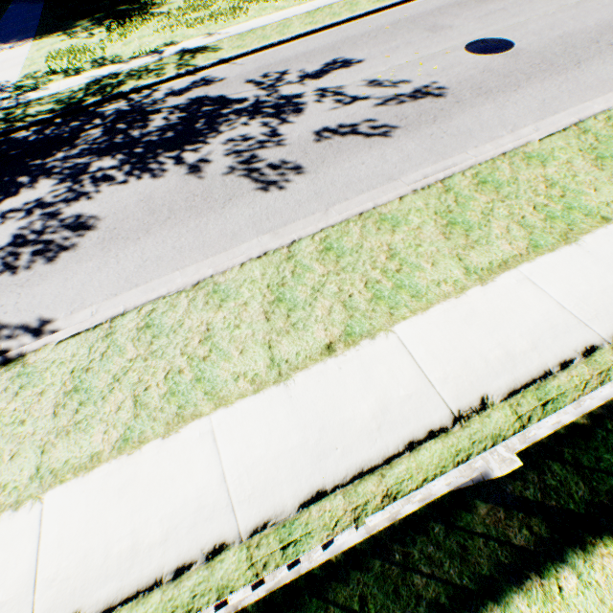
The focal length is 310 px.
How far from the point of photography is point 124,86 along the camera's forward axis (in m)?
9.70

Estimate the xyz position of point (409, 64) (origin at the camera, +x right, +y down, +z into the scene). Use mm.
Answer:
(2617, -6146, 7789)

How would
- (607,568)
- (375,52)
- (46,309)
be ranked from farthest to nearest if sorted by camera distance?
(375,52) > (46,309) > (607,568)

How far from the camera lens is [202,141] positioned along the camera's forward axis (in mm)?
7051

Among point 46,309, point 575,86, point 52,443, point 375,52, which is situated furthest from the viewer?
point 375,52

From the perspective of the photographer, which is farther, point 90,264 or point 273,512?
point 90,264

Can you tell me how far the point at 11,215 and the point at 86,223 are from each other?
2082mm

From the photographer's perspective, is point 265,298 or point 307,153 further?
point 307,153

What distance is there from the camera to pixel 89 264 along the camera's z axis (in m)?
5.16

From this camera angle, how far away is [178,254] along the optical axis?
16.4 ft

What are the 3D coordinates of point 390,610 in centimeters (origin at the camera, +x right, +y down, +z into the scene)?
(64, 231, 233)

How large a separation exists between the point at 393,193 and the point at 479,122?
2.80m

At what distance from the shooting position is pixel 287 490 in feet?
9.13

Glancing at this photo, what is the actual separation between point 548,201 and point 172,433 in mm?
5682

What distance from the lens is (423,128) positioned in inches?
237

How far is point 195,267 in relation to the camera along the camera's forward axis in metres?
4.76

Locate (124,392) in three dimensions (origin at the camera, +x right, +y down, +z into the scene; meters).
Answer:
(-2.13, 1.00, 3.58)

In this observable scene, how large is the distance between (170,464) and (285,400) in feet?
4.25

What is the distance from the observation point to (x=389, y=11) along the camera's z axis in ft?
34.3

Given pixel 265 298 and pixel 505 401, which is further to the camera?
pixel 265 298

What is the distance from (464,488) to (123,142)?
9604 millimetres

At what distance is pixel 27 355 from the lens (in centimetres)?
410

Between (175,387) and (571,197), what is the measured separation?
5811 millimetres
